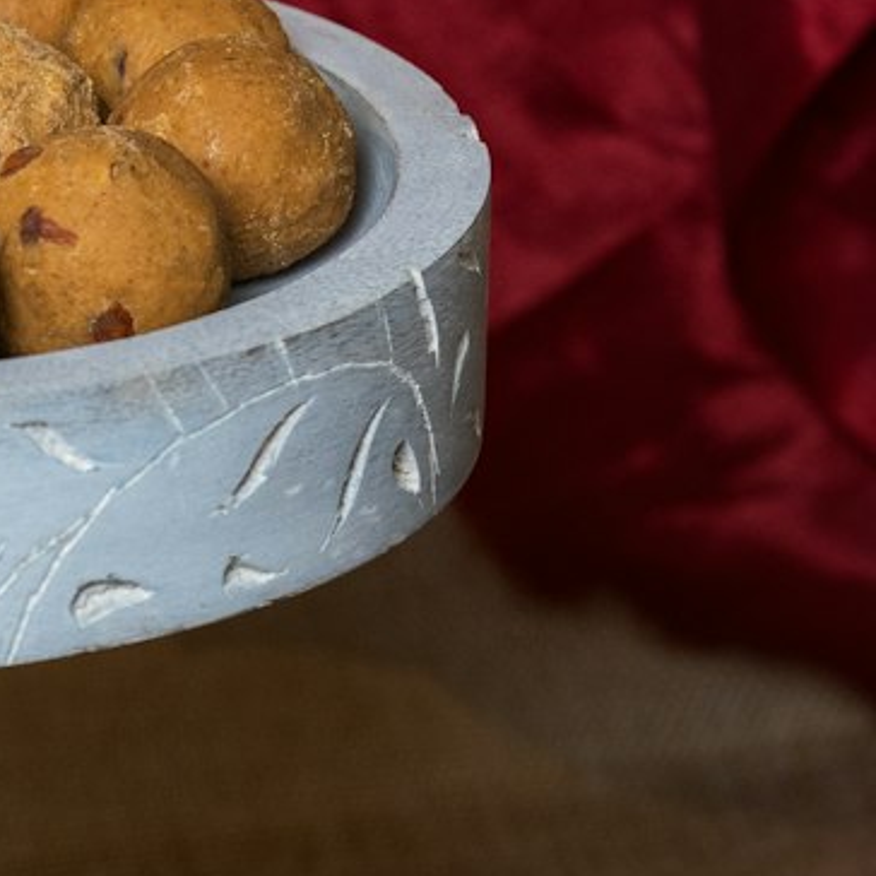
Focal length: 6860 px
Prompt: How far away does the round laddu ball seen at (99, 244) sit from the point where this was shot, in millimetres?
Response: 1090 millimetres

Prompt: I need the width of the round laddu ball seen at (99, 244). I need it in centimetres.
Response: 3.6 centimetres

